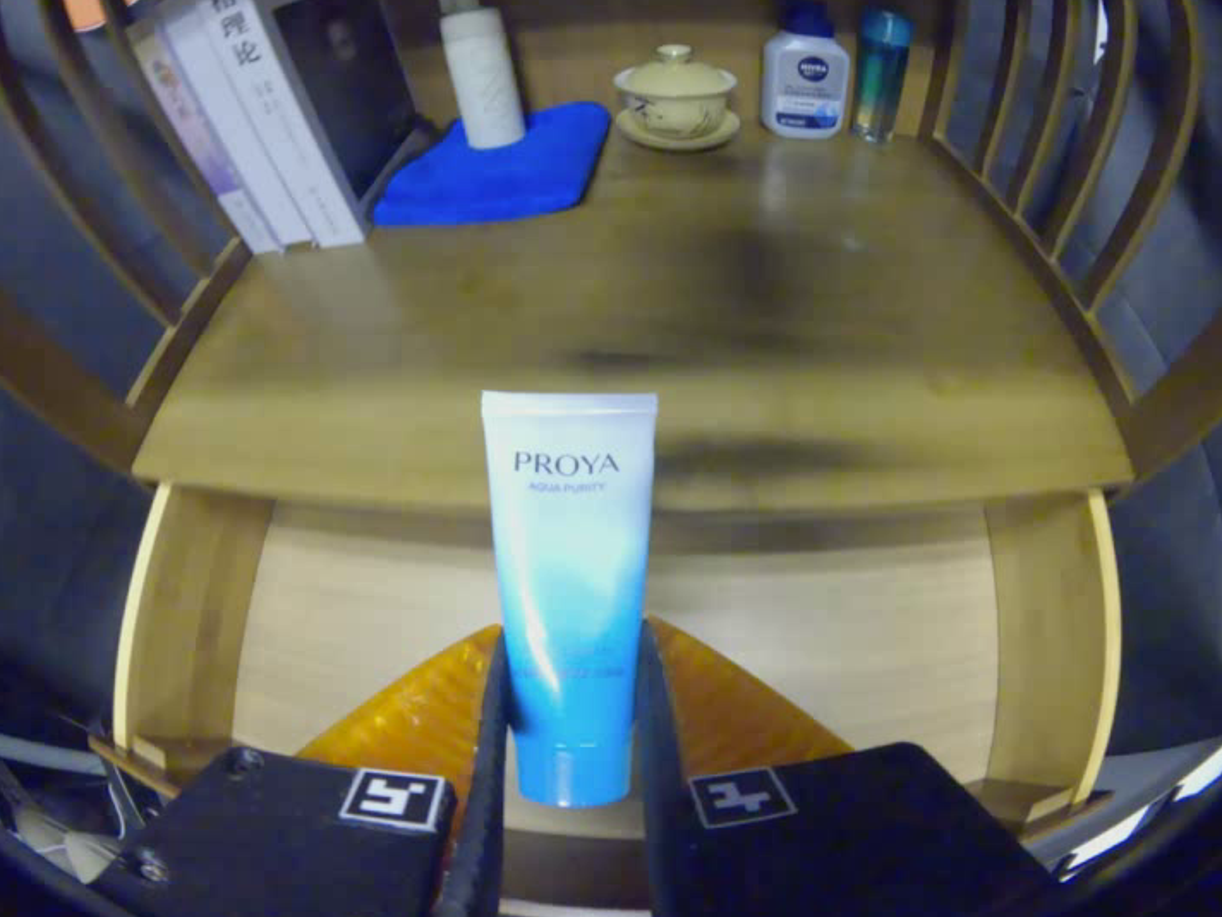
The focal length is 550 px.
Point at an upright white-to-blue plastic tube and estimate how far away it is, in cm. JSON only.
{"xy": [567, 584], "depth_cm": 11.6}
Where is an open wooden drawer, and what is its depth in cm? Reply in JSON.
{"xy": [189, 627], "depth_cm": 23.1}
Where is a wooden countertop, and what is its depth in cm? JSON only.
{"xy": [670, 352], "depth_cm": 24.2}
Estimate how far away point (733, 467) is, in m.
0.204
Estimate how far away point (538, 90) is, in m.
0.372
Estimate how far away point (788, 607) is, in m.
0.262
